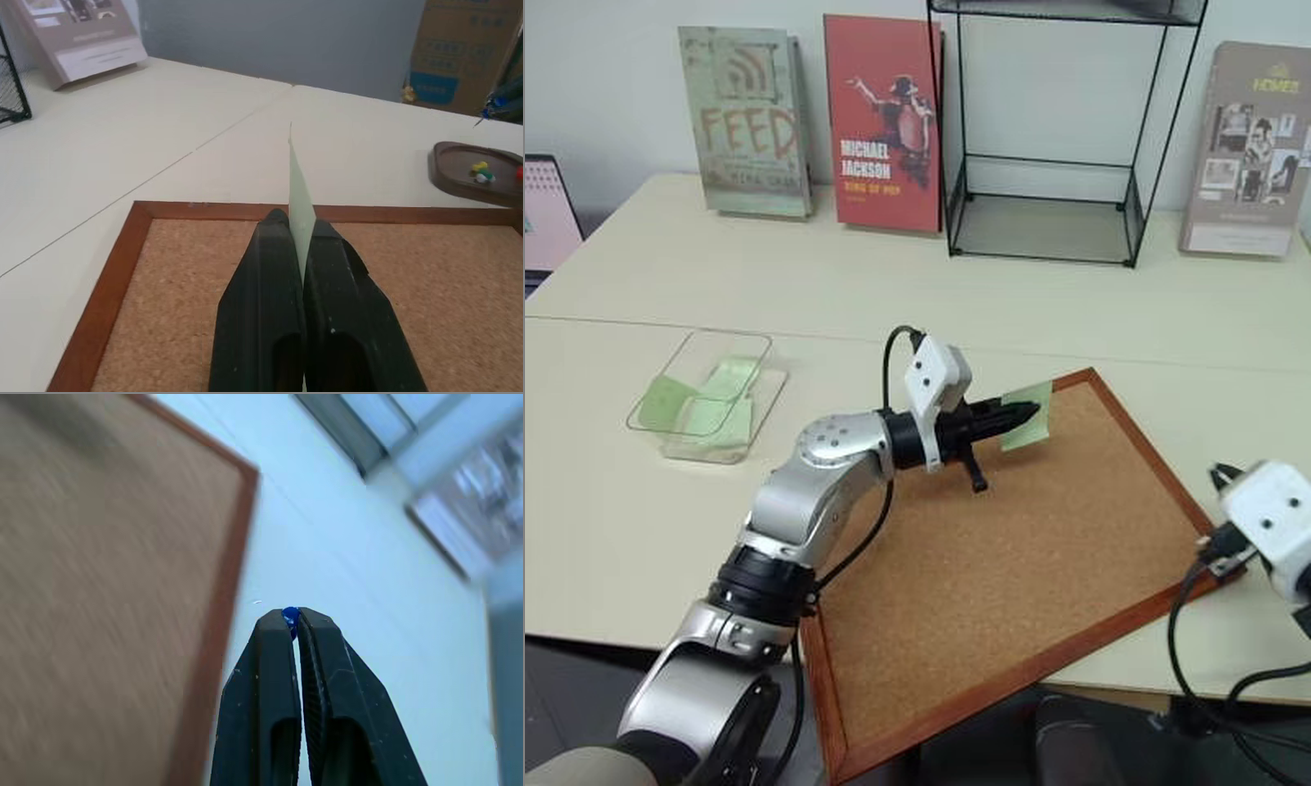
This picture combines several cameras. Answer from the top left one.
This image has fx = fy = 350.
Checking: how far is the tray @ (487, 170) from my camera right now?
It's roughly 320 millimeters from the lens.
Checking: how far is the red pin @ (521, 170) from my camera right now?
It's roughly 321 millimeters from the lens.
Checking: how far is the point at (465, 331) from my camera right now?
It's roughly 177 millimeters from the lens.
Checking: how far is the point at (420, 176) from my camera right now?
It's roughly 329 millimeters from the lens.
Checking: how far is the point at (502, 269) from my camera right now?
It's roughly 215 millimeters from the lens.
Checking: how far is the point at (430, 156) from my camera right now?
It's roughly 362 millimeters from the lens.
